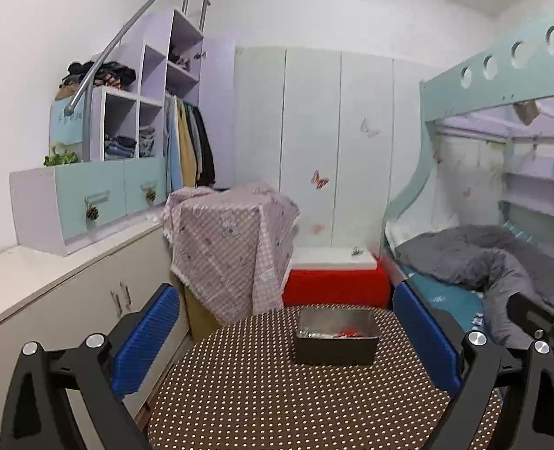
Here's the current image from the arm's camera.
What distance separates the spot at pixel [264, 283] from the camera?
1.15 m
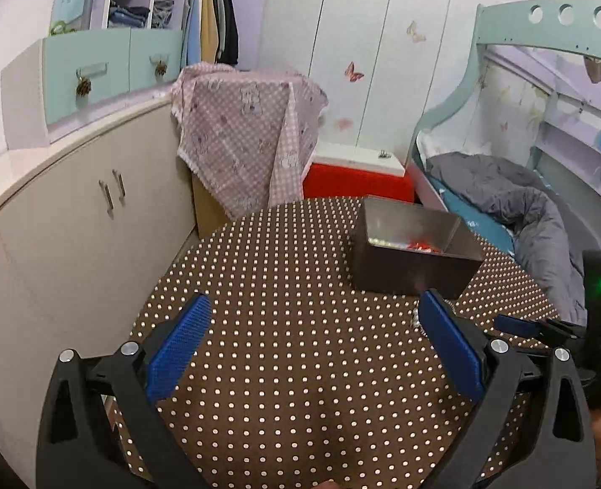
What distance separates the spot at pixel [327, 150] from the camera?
1.50 m
